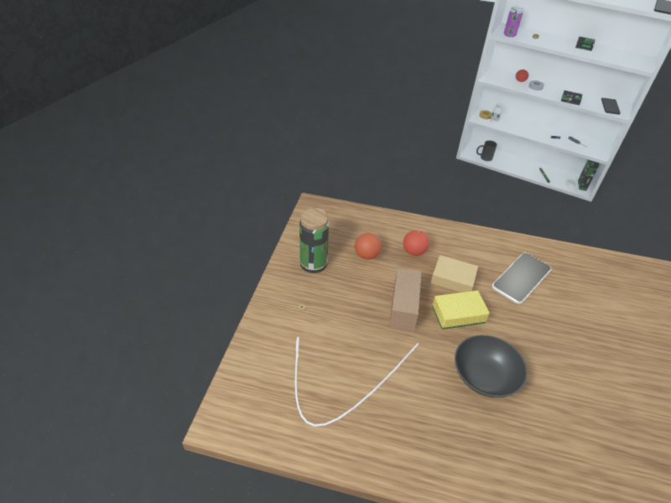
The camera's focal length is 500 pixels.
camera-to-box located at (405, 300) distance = 1050 mm.
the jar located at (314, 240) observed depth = 1094 mm.
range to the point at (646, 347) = 1065 mm.
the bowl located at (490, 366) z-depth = 1011 mm.
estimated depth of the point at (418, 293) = 1064 mm.
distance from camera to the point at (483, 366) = 1010 mm.
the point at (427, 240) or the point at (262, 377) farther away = The point at (427, 240).
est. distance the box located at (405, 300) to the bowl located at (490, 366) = 214 mm.
